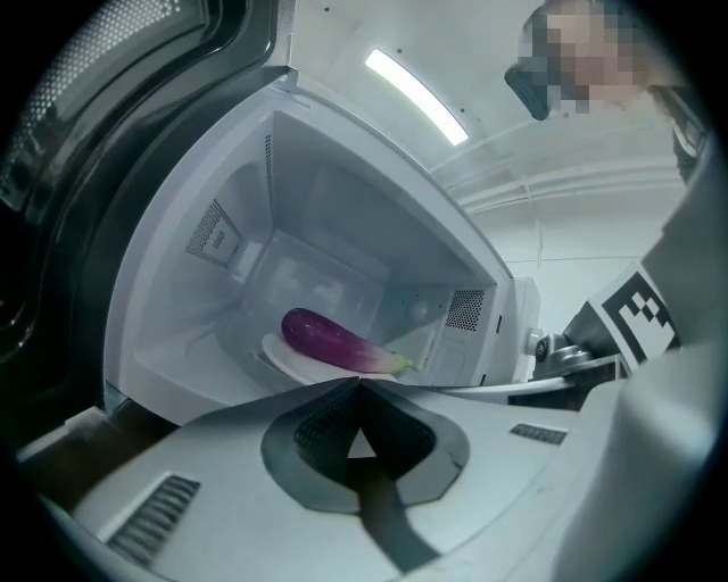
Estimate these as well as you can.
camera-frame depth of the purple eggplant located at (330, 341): 16.3 centimeters.
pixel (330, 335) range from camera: 16.4 centimeters.
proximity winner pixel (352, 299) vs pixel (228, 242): Pixel (228, 242).
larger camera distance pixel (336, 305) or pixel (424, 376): Pixel (336, 305).
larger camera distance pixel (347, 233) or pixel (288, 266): Pixel (288, 266).
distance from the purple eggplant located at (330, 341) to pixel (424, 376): 14.6 centimeters.
